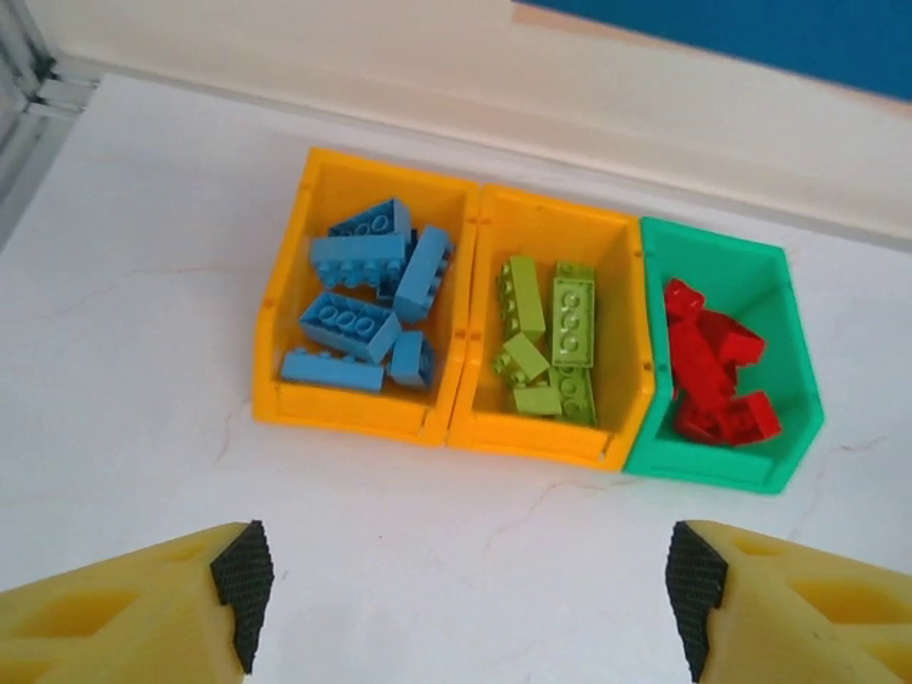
Measured against the claw, the green bin near (706, 468) lies right.
Along where the gripper points, the separation between its tips and the red bricks near (717, 374) is 28.5cm.
The gap from the gripper tips to the blue bricks near (364, 307) is around 29.8cm.
The distance from the fingertips to the light green bricks near (559, 342) is 32.6cm.
